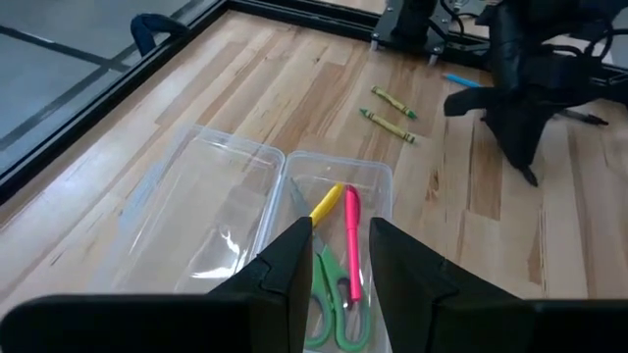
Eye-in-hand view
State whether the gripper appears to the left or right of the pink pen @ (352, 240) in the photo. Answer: left
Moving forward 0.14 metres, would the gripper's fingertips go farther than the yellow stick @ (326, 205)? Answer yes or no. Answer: no
